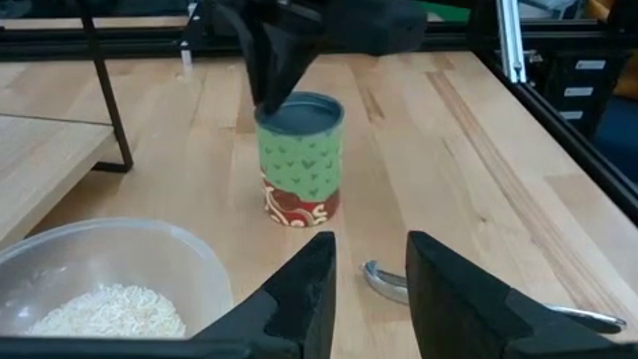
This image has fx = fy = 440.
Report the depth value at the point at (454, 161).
41.4 centimetres
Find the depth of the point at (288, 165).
30.6 centimetres
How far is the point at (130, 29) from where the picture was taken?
64.7 centimetres
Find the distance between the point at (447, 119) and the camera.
47.5 centimetres
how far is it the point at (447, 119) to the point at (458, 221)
16.3 centimetres
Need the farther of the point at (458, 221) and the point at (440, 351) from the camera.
the point at (458, 221)
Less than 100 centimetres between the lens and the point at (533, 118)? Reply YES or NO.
YES
